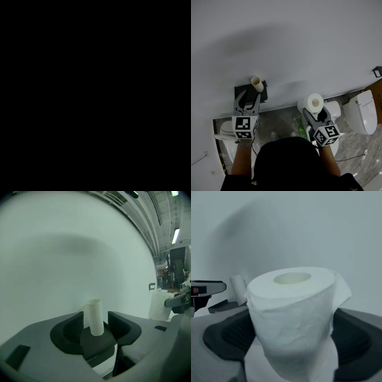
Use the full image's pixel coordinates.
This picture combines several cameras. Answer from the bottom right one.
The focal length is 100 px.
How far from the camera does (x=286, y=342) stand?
79 millimetres

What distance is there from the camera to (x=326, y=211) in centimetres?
20.0

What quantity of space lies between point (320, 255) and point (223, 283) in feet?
0.932

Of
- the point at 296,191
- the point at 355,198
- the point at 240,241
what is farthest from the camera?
the point at 240,241

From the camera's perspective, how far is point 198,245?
1.302ft

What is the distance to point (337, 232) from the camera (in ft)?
0.695

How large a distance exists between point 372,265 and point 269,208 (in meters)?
0.348

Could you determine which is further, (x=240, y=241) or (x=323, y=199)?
(x=240, y=241)

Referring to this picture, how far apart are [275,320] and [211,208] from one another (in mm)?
560

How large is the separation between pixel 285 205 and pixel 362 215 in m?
0.223

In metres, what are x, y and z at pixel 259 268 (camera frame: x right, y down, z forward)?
(-0.090, -0.057, 0.318)

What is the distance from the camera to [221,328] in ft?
0.181

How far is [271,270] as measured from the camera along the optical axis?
307 millimetres

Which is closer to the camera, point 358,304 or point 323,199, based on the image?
point 323,199

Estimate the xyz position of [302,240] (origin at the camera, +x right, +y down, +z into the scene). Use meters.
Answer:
(0.044, -0.125, 0.247)

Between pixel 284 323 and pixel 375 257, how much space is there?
0.931 feet

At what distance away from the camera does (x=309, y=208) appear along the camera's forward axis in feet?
0.692

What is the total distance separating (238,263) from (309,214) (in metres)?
0.297

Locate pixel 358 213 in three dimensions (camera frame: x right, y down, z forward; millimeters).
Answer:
(193, -181, 175)

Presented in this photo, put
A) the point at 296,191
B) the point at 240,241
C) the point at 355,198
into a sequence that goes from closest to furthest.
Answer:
the point at 355,198 < the point at 296,191 < the point at 240,241

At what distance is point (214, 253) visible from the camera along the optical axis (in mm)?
373

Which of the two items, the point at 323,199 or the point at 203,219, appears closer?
the point at 323,199

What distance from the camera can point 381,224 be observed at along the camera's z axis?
16.4 cm
